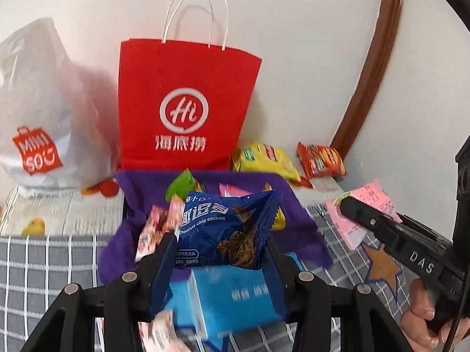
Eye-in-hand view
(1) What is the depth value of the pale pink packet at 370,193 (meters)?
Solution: 0.153 meters
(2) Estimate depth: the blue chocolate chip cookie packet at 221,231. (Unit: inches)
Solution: 4.5 inches
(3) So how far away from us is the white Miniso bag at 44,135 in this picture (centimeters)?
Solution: 22.8 centimeters
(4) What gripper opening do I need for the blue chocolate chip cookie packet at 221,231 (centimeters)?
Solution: 5.2 centimeters
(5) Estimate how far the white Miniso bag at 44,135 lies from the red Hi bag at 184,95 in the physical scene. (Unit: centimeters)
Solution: 24.4 centimeters
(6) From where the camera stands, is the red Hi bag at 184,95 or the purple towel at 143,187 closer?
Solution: the red Hi bag
